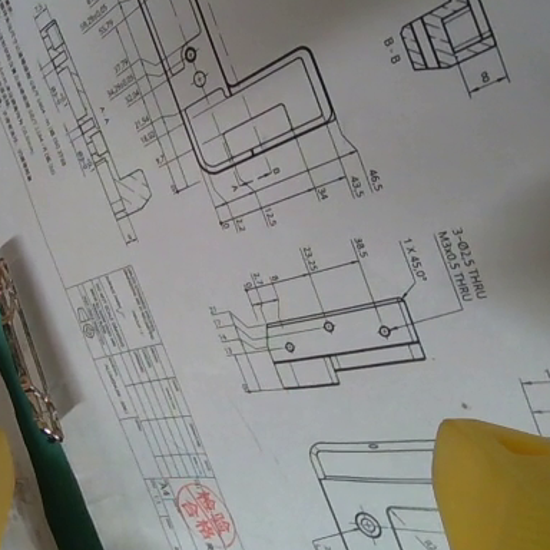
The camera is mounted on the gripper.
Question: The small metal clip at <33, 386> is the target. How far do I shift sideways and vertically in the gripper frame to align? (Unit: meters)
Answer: left by 0.070, down by 0.075

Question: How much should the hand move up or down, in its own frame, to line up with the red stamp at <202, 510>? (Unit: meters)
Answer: down by 0.101

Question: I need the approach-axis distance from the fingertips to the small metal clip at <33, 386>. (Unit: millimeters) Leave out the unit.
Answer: 105

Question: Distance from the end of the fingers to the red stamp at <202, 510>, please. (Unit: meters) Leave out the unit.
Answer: 0.122

